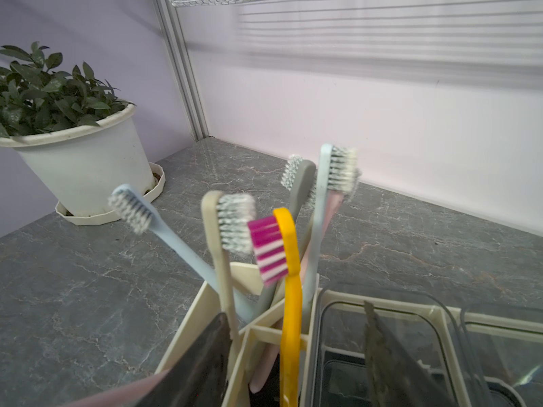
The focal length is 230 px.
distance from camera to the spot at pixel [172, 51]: 0.545 m
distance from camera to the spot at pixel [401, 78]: 0.308 m
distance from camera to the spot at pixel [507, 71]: 0.238 m
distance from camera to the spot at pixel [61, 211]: 0.416 m
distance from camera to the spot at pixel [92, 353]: 0.247 m
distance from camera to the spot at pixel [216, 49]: 0.494 m
